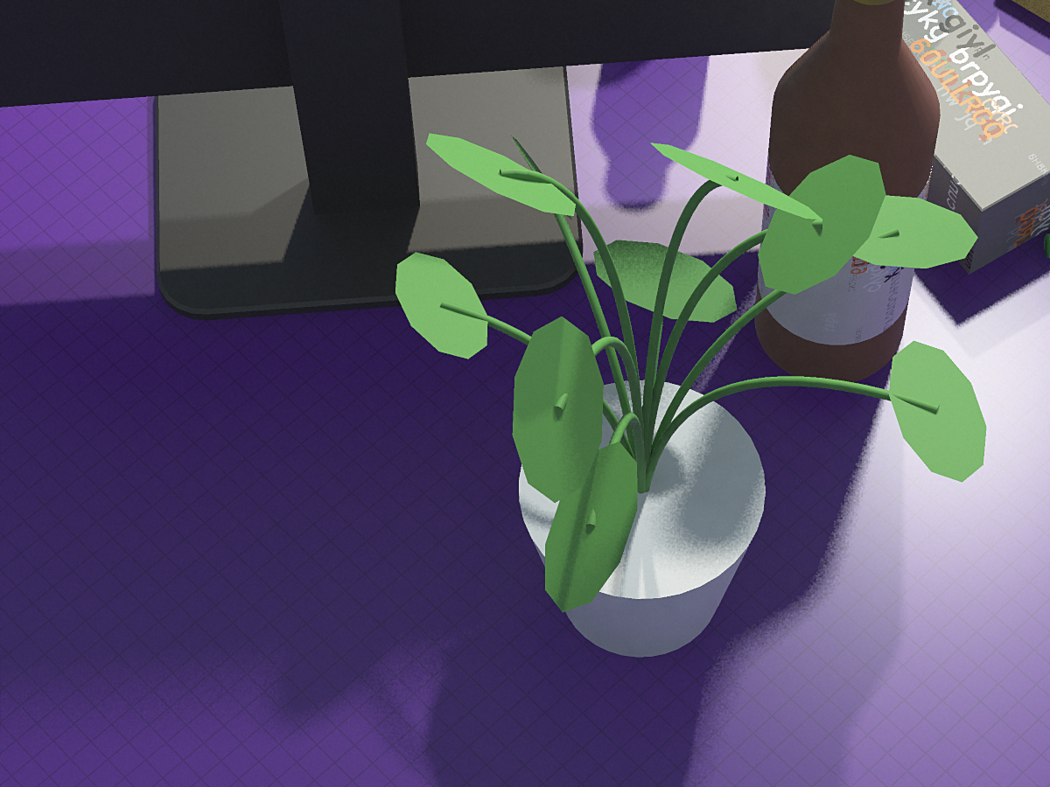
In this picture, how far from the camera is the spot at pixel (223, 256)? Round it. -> 1.5 m
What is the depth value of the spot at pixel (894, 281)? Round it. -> 1.4 m
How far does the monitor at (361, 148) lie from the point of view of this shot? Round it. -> 1.4 m
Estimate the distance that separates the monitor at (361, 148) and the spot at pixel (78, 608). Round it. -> 0.3 m
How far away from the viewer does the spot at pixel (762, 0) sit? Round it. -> 1.4 m
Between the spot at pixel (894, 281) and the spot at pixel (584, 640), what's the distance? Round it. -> 0.2 m
